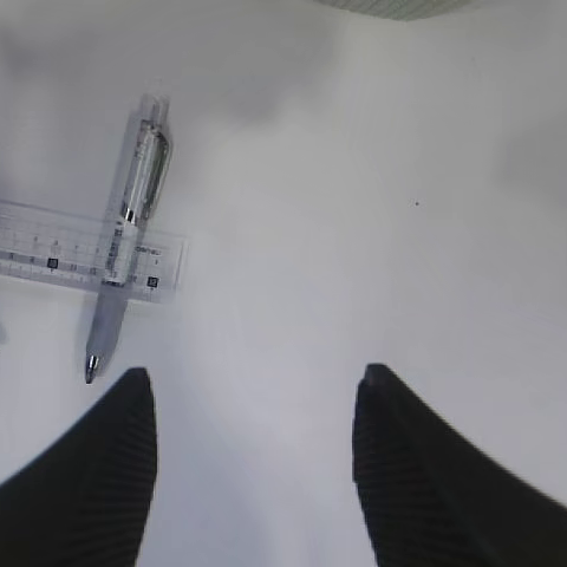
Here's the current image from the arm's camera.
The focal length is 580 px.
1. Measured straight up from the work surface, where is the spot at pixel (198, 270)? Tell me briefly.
Its height is 0mm.
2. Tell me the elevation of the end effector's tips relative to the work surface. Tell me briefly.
The tips are 190mm up.
